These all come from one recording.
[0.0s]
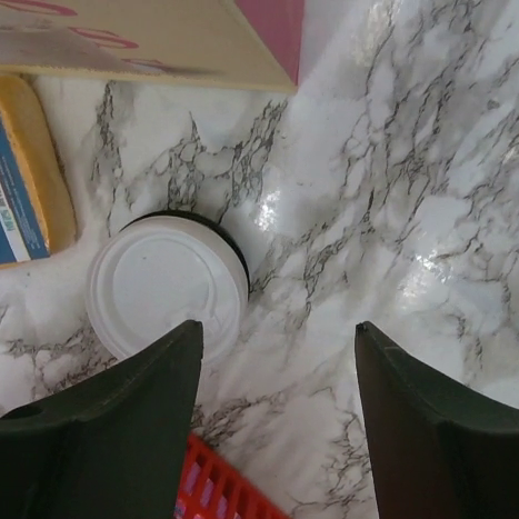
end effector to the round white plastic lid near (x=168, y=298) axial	3 inches.
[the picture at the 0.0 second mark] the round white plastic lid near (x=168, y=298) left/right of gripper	Left.
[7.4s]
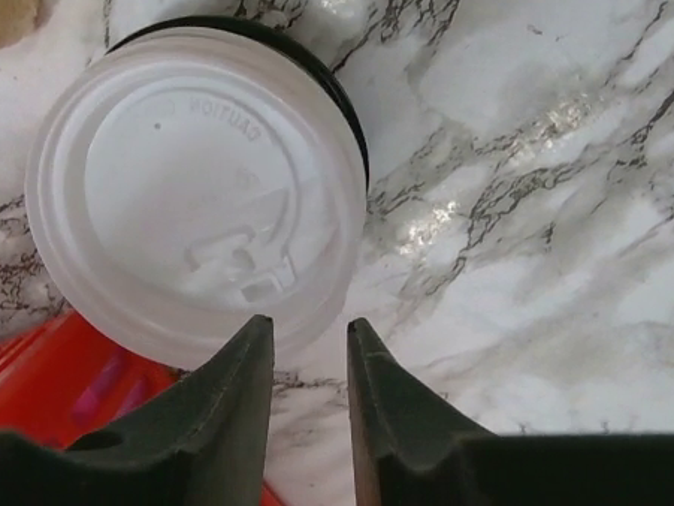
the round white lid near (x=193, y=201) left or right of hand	Left.
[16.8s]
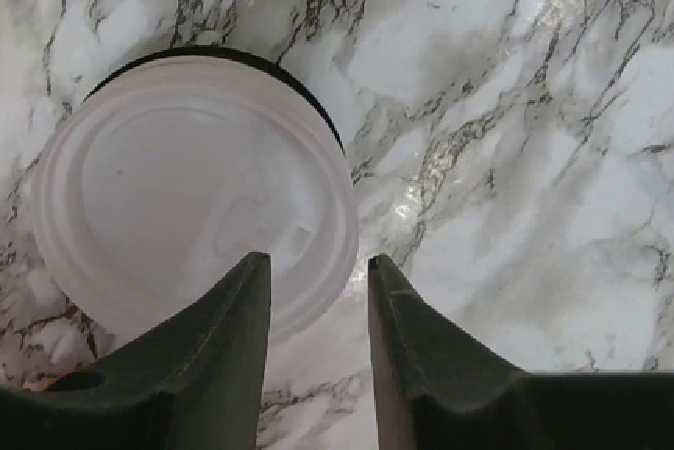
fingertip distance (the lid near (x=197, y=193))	2 inches.
